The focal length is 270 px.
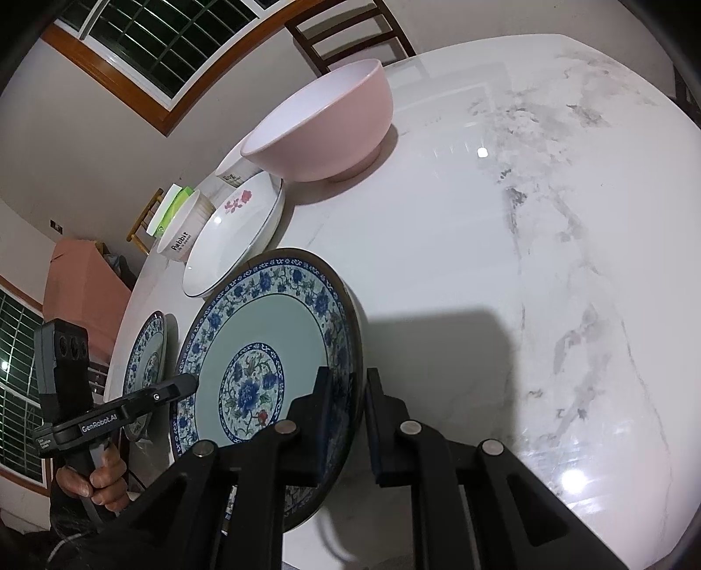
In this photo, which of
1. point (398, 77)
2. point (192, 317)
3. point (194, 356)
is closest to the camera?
point (194, 356)

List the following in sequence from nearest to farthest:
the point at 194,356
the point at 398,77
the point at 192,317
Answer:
the point at 194,356, the point at 192,317, the point at 398,77

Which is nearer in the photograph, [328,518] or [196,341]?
[328,518]

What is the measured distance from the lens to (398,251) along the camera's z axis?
0.166 m

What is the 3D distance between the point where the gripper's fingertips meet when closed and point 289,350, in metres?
0.051

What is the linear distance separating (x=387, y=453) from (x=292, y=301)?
0.122 metres

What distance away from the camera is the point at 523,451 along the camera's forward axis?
0.274 ft

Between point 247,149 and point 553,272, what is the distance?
257mm

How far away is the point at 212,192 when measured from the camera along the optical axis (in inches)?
20.42

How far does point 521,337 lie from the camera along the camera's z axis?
106mm

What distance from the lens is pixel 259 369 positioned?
0.571 ft

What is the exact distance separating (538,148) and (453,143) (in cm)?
7.3

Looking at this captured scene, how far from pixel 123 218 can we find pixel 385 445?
2308mm

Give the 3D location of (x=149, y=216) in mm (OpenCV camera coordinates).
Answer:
(-1215, -538, 1271)

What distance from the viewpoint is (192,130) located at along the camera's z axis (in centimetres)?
97.9

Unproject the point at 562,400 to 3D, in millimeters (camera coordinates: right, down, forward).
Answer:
(94, 42, 83)

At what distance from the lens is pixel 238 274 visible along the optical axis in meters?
0.208

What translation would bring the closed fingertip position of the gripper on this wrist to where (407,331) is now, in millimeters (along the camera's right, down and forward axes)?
(32, -22, 11)

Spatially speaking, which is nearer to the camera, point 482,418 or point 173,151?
point 482,418

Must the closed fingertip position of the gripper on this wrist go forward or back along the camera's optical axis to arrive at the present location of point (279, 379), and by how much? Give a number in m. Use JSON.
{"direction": "forward", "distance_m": 0.032}

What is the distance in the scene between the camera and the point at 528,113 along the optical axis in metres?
0.152

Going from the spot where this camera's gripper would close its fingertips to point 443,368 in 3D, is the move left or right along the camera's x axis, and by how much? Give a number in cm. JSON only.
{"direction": "right", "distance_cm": 4.6}

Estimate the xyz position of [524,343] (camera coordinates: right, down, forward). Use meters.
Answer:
(0.082, 0.019, 0.104)

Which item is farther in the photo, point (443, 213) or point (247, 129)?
point (247, 129)

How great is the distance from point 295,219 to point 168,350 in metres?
0.244

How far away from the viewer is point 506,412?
9.6 cm
